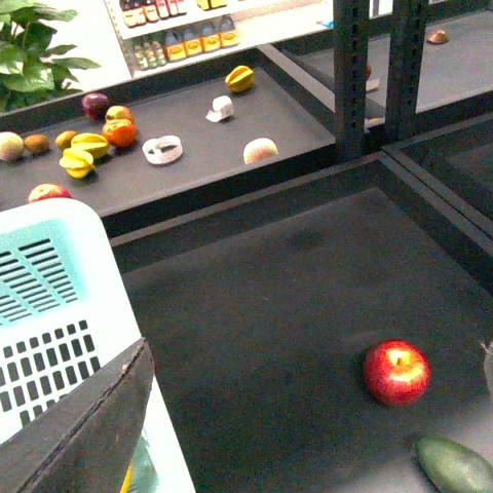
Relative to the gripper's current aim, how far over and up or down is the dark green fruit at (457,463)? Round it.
Right 19 cm, then down 34 cm

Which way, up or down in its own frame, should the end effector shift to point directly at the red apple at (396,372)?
Down

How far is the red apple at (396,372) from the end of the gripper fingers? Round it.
44 cm

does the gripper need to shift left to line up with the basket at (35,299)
Yes

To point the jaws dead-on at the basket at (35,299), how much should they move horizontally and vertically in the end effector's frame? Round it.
Left 24 cm, then down 17 cm

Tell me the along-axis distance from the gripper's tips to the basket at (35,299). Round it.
25 cm

